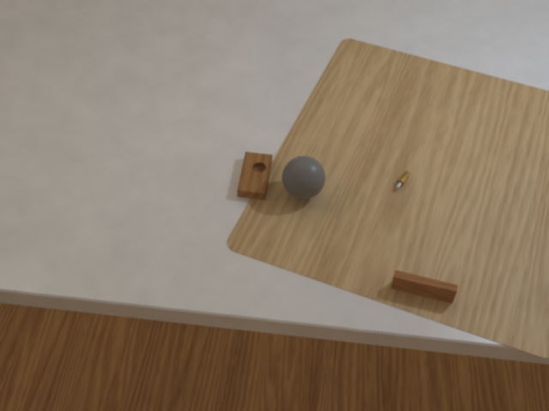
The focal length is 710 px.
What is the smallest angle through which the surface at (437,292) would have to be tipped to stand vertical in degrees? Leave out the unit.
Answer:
1
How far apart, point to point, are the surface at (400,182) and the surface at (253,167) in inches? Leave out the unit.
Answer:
7.8
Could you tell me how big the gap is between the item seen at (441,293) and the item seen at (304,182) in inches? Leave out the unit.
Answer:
5.8
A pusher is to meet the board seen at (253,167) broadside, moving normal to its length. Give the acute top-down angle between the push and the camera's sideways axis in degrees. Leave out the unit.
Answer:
4
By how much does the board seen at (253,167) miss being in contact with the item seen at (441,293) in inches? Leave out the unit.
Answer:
7.8
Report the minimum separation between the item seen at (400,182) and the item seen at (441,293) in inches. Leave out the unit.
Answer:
5.9
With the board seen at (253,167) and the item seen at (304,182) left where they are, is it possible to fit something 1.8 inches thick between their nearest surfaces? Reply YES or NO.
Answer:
NO
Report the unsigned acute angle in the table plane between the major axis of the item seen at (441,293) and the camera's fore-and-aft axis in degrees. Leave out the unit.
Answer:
78
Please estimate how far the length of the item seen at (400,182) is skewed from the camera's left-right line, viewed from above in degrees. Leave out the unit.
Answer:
59
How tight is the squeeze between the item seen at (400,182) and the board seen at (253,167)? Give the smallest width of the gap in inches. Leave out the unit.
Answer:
6.7
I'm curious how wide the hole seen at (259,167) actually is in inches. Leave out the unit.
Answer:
0.7
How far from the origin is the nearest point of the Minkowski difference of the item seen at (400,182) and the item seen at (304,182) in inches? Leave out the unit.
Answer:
3.9
